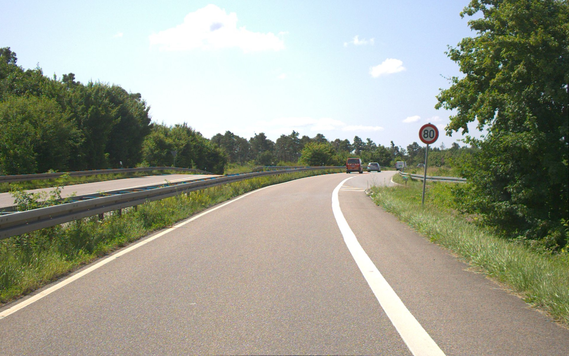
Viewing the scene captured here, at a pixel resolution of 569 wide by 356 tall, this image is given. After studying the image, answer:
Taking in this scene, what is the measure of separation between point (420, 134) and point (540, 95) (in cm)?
925

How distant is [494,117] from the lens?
21503 millimetres

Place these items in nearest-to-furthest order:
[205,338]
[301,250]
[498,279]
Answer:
[205,338]
[498,279]
[301,250]

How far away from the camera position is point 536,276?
11.9 meters

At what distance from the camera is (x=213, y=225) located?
911 inches

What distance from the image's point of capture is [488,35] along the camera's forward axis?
23604mm

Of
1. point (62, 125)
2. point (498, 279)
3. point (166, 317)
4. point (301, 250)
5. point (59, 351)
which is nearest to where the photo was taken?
point (59, 351)

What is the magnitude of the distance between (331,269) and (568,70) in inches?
330

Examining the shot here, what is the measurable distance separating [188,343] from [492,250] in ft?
25.2

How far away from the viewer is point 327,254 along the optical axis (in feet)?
54.6

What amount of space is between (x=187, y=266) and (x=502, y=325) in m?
5.83

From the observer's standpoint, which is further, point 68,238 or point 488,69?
point 488,69

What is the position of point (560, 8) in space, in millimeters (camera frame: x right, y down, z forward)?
(6098, -3608, 22255)

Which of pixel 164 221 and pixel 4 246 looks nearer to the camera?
pixel 4 246

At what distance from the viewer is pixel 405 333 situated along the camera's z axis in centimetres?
902

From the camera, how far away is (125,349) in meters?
8.10

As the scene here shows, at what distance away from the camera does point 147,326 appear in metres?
9.20

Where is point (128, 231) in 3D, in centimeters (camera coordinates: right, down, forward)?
(-278, 103, 1830)

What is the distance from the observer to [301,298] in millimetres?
11313

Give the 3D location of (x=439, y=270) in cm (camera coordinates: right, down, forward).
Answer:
(220, 134, 1428)

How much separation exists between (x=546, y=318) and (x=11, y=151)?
2312 inches

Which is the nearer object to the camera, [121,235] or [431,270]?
[431,270]

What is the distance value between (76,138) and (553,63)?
58186 mm
